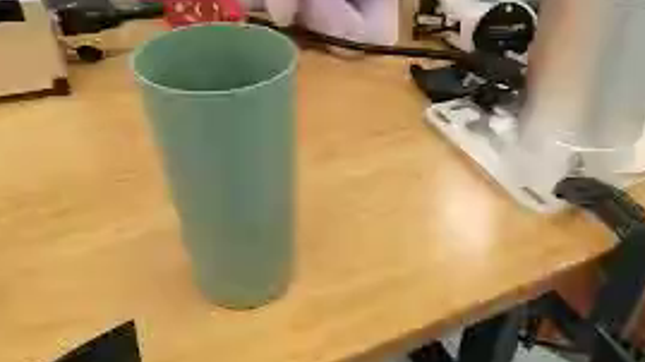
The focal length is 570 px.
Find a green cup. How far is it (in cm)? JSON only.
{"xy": [219, 99], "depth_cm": 27.0}
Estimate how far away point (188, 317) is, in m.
0.37
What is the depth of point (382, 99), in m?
0.60
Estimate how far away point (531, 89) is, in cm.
51.3
